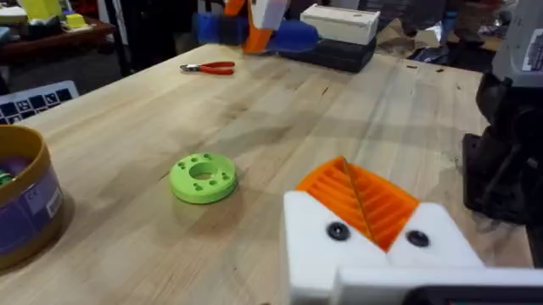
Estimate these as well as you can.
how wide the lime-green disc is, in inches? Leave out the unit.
3.3
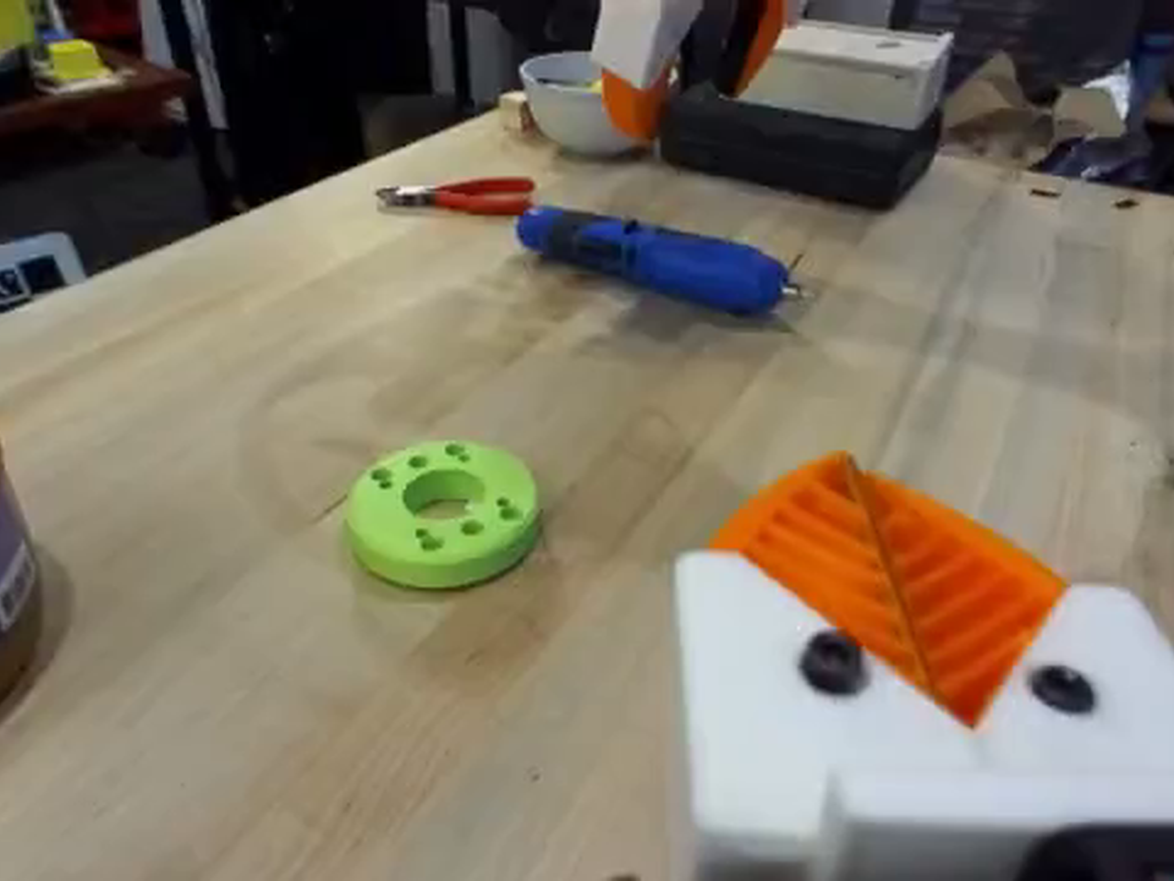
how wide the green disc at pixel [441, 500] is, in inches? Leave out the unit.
3.4
